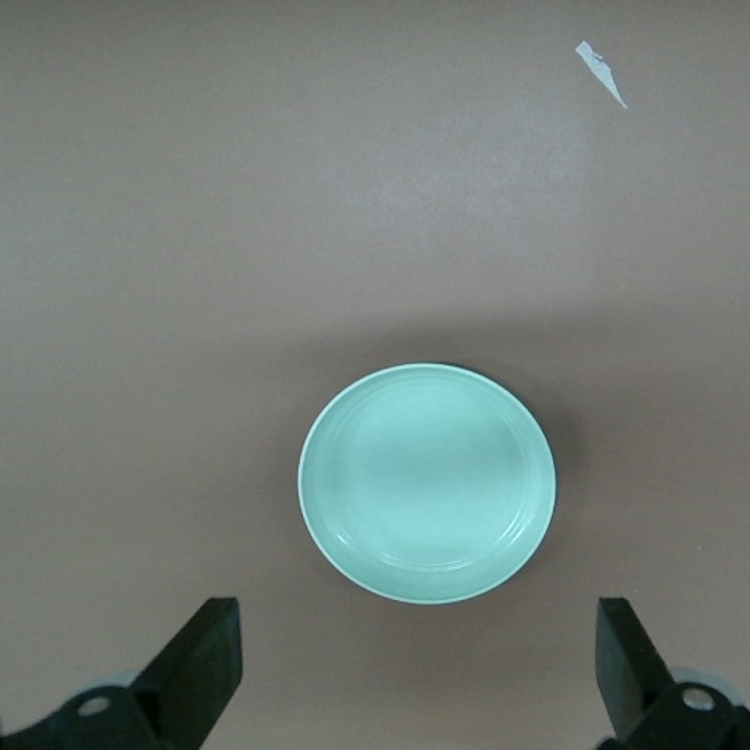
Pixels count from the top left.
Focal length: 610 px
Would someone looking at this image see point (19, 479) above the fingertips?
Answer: yes
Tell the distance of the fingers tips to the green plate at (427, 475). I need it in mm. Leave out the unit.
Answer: 318
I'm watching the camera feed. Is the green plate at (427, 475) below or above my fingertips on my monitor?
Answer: above
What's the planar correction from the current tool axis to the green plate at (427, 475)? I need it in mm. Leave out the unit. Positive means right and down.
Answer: (-15, 40)
